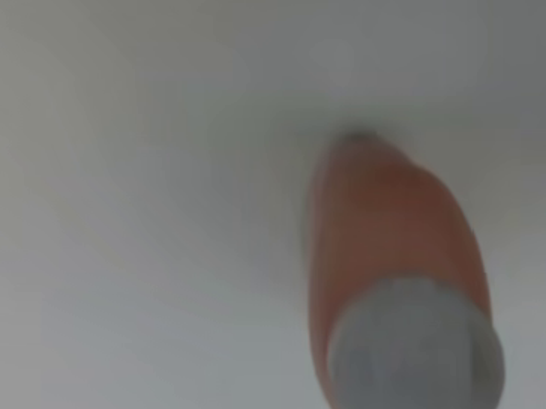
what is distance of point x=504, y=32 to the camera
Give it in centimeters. Approximately 23.2 cm.
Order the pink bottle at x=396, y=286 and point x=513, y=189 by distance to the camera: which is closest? The pink bottle at x=396, y=286.
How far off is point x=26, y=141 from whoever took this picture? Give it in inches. Approximately 9.4 in.
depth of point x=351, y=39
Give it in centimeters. Approximately 23.3 cm.
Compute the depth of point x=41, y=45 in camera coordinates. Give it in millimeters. Approximately 235 mm.
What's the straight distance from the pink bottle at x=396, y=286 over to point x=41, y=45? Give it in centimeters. Approximately 13.6 cm.
